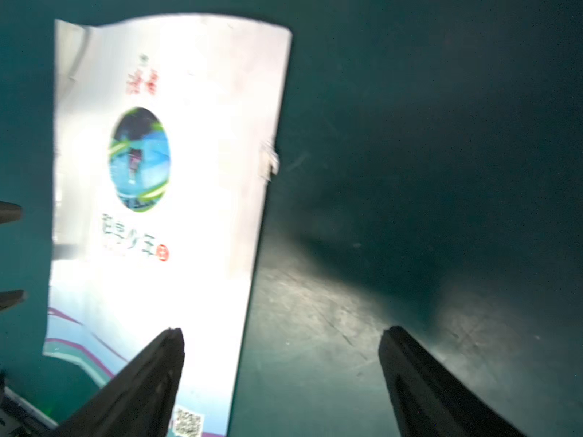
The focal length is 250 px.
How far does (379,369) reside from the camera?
0.14 meters

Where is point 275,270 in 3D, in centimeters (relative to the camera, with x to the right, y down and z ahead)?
(-1.0, 2.8, 14.7)

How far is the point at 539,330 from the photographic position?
0.11 metres

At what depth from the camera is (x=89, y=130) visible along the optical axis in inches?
7.30

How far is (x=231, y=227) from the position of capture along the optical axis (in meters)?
0.15

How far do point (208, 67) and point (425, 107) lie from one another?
0.403ft

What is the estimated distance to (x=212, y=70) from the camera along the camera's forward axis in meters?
0.14

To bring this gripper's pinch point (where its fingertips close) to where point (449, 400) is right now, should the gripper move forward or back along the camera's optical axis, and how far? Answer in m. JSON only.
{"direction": "back", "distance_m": 0.031}

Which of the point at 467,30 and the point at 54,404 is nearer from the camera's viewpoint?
the point at 467,30

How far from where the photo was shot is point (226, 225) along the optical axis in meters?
0.15

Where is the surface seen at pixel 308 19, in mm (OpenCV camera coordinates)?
(9, -100, 129)

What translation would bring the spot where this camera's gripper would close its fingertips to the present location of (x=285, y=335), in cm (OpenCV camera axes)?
(0.1, 1.8, 5.2)

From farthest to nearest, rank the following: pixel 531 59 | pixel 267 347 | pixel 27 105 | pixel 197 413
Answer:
pixel 27 105, pixel 197 413, pixel 267 347, pixel 531 59

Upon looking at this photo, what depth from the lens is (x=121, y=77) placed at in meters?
0.17

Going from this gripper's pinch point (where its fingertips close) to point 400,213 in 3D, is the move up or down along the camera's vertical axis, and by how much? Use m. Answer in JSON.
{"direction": "up", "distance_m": 0.049}

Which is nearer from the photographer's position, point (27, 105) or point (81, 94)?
point (81, 94)

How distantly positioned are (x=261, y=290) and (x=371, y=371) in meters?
0.07

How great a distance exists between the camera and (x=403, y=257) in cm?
12.7

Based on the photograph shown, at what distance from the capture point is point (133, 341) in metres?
0.19

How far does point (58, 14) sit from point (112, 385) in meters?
0.28

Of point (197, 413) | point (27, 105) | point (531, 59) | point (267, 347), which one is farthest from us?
point (27, 105)

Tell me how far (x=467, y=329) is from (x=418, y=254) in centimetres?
3.8

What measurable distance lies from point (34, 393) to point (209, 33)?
1.246ft

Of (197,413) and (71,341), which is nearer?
(197,413)

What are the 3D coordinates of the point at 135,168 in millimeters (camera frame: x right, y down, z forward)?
(-115, -35, 172)

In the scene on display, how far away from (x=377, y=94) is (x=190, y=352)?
0.632ft

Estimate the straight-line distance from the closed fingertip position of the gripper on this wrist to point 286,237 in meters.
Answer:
0.06
